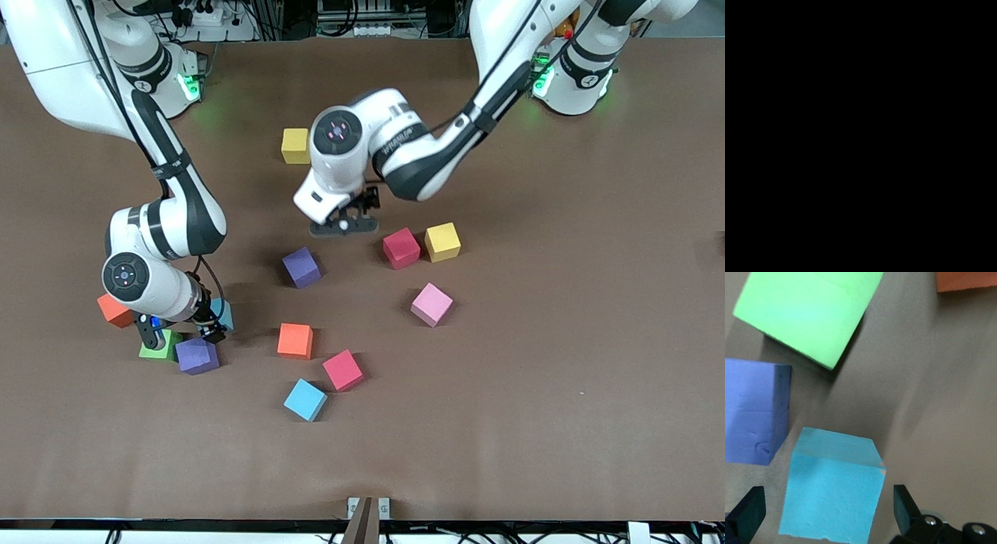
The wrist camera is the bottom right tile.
Prompt: What lateral and vertical jog brings the TCP onto the line toward the orange-red block at (973, 280)? Answer in inches.
Response: 4.0 inches to the right, 5.9 inches up

Prompt: What move in the plane normal to the approach direction makes the tool tip face the green block at (806, 314) head-on? Answer in inches.
Response: 0.4 inches to the left, 4.5 inches up

Prompt: Give the horizontal offset in the image from the fingertips to the light blue block at (831, 493). Answer in inches.
Response: 0.1 inches to the right

